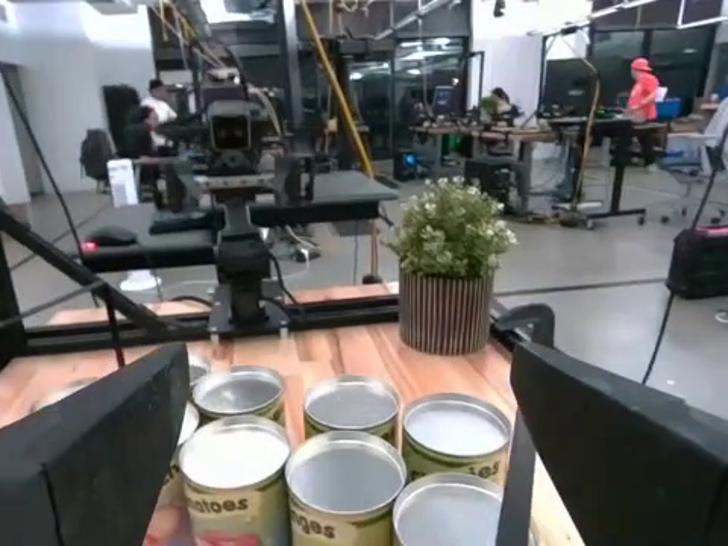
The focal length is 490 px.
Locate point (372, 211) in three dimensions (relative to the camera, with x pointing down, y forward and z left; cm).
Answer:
(-13.9, 111.9, -1.5)

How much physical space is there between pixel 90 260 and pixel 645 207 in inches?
192.20

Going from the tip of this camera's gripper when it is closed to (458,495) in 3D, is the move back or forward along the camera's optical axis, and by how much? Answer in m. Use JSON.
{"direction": "forward", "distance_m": 0.154}

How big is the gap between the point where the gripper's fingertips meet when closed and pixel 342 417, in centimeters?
23.0

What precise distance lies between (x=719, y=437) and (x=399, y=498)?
8.32 inches

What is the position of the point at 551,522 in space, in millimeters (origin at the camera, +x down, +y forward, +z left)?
(208, 423, -154)

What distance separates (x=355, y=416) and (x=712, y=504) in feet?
0.91

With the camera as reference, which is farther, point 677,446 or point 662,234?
point 662,234

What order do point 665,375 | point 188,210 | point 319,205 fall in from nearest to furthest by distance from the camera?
point 188,210, point 319,205, point 665,375

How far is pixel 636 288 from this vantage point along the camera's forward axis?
313.3 centimetres

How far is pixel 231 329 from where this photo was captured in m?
0.73

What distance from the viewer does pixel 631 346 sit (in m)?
2.43

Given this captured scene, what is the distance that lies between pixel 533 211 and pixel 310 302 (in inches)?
166.97

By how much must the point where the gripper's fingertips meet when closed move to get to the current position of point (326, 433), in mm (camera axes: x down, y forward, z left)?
(81, 197, 23)

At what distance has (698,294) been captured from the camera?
9.684 ft

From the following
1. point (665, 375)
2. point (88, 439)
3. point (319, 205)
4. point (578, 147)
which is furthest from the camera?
point (578, 147)

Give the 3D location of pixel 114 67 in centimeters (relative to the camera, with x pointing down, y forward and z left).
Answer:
(-212.5, 479.5, 257.6)

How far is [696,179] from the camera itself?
15.594 feet

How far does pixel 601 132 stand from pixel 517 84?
34.53 inches

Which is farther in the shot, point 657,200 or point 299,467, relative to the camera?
point 657,200

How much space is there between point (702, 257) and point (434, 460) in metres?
3.12

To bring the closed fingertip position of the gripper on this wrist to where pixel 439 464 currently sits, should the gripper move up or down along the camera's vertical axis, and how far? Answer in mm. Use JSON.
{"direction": "down", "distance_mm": 94}

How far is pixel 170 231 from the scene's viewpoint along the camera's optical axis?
1.12m

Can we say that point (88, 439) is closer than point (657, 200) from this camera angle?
Yes

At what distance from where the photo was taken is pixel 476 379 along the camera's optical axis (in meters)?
0.64

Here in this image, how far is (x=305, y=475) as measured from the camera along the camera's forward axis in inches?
10.66

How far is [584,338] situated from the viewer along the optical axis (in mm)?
2502
